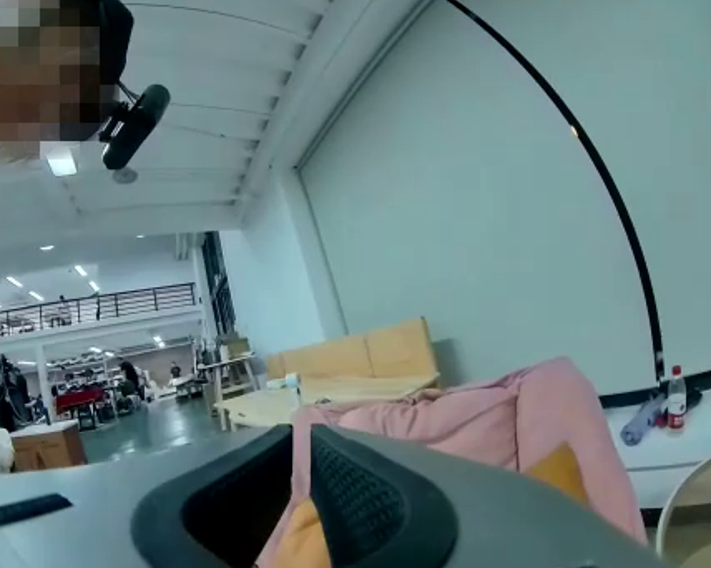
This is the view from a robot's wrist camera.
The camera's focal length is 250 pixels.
Prompt: From the viewpoint of this shot, is the surface at column 309, row 334 under 1 meter away?
Response: nope

Prompt: From the viewpoint of this shot, is the chair at column 495, row 430 under 0.2 meters away?
Response: nope

Prompt: From the viewpoint of this shot, is the surface at column 211, row 364 under 5 meters away?
Response: yep

